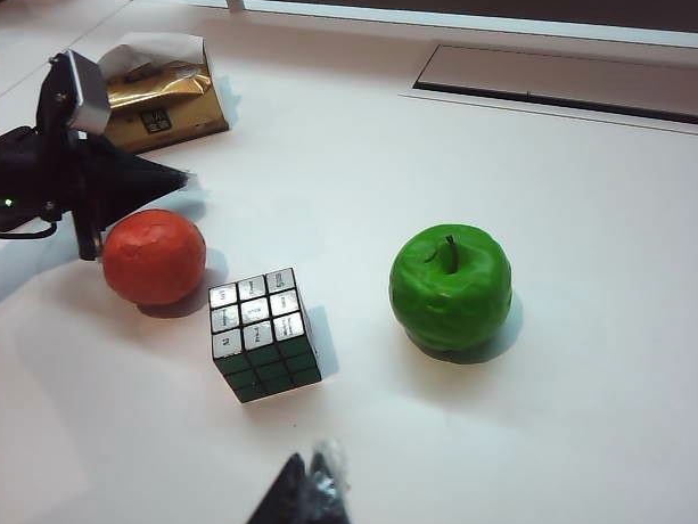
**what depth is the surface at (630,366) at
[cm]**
It's about 32.9 centimeters away.

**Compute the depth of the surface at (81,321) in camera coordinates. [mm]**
The camera is 416 millimeters from the surface at (81,321).

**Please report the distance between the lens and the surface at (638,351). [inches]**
The depth is 13.2 inches.

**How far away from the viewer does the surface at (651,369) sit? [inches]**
About 12.8 inches.

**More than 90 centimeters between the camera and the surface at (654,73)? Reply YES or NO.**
NO

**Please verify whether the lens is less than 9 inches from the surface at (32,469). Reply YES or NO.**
NO

